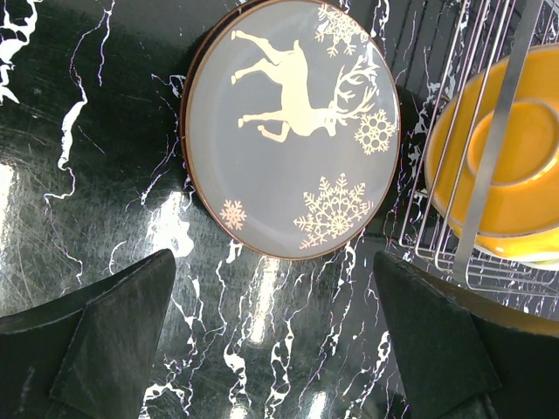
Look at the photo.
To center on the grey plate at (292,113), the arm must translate right.
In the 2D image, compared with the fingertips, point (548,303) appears lower.
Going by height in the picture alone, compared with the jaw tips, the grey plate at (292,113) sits higher.
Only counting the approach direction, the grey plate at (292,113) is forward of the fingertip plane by 17 cm.
